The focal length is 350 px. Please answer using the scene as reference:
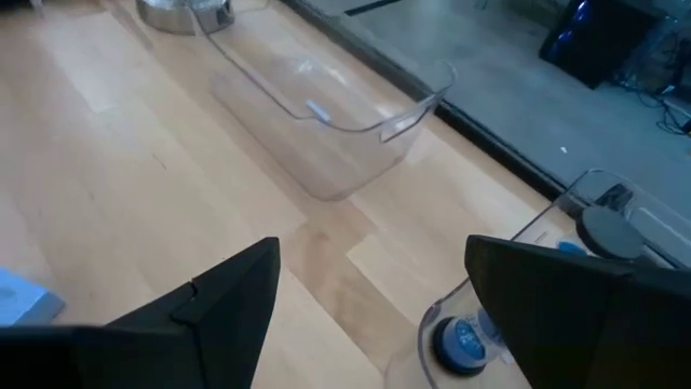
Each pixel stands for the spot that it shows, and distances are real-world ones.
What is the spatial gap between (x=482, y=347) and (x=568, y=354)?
22.8cm

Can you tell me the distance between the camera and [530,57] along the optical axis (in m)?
2.596

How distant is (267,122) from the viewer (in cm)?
40.7

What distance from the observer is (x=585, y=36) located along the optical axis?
2.396m

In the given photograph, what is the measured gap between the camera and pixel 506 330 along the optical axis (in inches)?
3.42

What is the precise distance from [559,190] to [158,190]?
0.434 metres

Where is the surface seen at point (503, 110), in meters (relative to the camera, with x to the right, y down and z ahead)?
(0.967, -0.503, 2.118)

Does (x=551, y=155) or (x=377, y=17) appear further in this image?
(x=377, y=17)

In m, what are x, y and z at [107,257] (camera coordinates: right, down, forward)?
(-0.191, 0.052, 0.282)

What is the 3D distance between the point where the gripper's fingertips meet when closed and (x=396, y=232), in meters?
0.244

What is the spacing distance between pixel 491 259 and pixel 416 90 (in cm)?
42.8

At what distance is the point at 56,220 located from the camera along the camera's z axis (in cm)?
29.3

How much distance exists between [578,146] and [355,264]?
7.281 feet

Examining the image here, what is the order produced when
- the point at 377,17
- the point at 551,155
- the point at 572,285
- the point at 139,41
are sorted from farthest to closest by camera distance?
the point at 377,17 > the point at 551,155 > the point at 139,41 > the point at 572,285

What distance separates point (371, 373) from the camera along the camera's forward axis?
0.267 meters

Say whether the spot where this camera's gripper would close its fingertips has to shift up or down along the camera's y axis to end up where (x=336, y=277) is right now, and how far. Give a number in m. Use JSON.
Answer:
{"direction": "down", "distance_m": 0.054}

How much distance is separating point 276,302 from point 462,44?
2.680 meters

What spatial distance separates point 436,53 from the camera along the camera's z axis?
7.811 ft

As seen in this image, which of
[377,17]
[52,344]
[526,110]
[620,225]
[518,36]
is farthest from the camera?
[518,36]

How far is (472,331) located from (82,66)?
497 mm

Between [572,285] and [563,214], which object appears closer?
[572,285]

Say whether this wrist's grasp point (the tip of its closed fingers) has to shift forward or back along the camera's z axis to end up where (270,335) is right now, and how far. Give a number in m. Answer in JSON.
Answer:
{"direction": "forward", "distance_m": 0.161}

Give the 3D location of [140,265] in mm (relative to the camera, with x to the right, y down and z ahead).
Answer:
(-165, 58, 283)

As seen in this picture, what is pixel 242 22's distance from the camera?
0.523 metres

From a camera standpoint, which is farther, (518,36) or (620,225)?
(518,36)

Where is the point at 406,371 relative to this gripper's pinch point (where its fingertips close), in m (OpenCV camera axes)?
(0.038, 0.119, 0.162)

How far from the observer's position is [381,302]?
0.992ft
